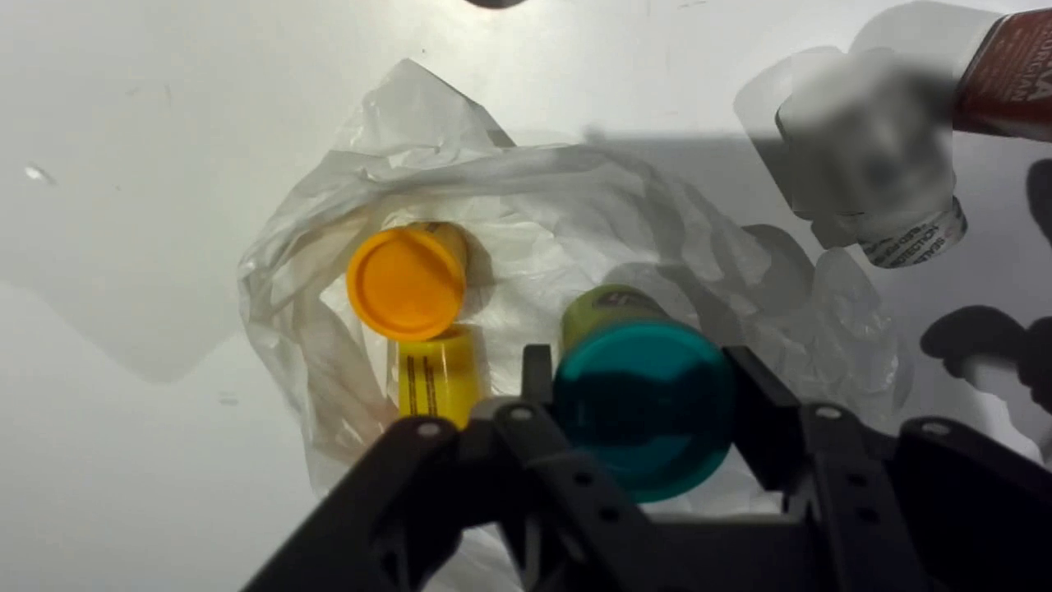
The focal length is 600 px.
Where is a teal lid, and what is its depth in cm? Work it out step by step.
Position in the image: (644, 376)
Edge pixels: (582, 340), (721, 461)
Size in the image = √((721 − 582)² + (461 − 340)²) = 184 px
True size ≈ 4.9 cm
Depth = focal length × true size ÷ size in the image = 600 × 4.9 ÷ 184 = 16.0 cm
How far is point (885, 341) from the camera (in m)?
0.272
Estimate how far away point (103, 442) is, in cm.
36.6
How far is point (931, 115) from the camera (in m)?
0.271
